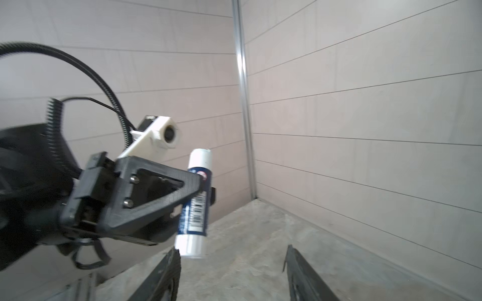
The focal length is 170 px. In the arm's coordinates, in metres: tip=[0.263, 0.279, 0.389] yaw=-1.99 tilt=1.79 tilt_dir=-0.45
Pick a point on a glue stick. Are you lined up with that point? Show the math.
Glue stick: pixel (189, 243)
Spot straight below the gripper: below the picture
Error right in the picture ≈ -0.033 m
Error up in the picture ≈ 0.034 m
Picture right, in the arm's axes = (cos(yaw), sin(yaw)) = (cos(-1.99), sin(-1.99)) = (-0.407, -0.913)
Picture up, in the arm's axes = (-sin(yaw), cos(yaw)) = (0.913, -0.407)
Move = error right × picture right + error up × picture up = -0.033 × (-0.407, -0.913) + 0.034 × (0.913, -0.407) = (0.044, 0.016) m
Target = tip + move = (0.263, 0.279) + (0.044, 0.016) = (0.307, 0.295) m
Distance to move = √(0.044² + 0.016²) = 0.047 m
Lined up (within 0.02 m)? 0.047 ≥ 0.02, so no
